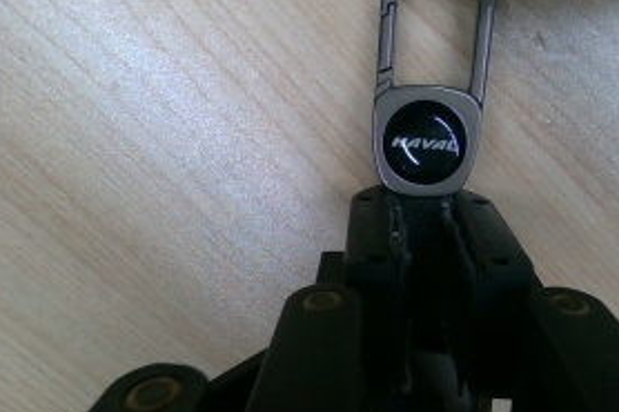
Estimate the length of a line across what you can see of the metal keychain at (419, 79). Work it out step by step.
Real span ≈ 2.2 cm
Opposite edges: (376, 75), (485, 86)
Span in pixels = √((485 − 376)² + (86 − 75)²) = 110 px
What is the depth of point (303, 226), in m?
0.11
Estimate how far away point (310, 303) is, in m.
0.07
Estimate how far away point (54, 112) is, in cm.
10.2
